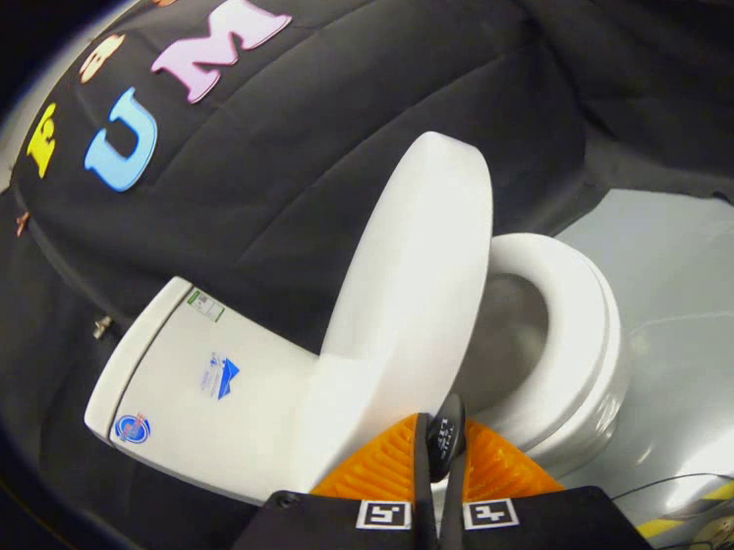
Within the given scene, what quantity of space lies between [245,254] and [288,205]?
0.189 meters

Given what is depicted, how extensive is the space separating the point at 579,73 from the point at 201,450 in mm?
1037

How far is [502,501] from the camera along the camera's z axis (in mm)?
60

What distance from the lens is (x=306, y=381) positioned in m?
0.403

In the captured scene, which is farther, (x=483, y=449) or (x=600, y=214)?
(x=600, y=214)

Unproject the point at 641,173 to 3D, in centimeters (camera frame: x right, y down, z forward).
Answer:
(63.8, -30.1, 53.0)

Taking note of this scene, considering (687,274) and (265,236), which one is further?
(265,236)

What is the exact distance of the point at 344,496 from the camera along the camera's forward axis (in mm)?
77

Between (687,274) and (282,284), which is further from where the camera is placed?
(282,284)

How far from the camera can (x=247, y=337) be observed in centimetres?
43.4

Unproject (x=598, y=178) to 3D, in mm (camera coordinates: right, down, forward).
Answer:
(585, -305, 645)

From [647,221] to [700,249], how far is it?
0.162 metres

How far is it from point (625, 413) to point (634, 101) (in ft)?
2.387

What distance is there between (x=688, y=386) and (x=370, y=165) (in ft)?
2.419

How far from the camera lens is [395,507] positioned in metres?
0.064

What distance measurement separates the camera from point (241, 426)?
0.327m

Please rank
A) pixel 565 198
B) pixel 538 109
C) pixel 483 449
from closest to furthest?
pixel 483 449 < pixel 538 109 < pixel 565 198

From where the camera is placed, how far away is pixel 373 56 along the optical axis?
53.6 cm

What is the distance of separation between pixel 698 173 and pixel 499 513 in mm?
804

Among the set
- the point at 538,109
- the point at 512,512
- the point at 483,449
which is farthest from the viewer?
the point at 538,109

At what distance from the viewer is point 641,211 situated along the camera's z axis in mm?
493

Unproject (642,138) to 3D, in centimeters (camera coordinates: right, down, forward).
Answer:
(60.6, -38.5, 47.5)

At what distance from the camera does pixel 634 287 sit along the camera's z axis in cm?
41.1
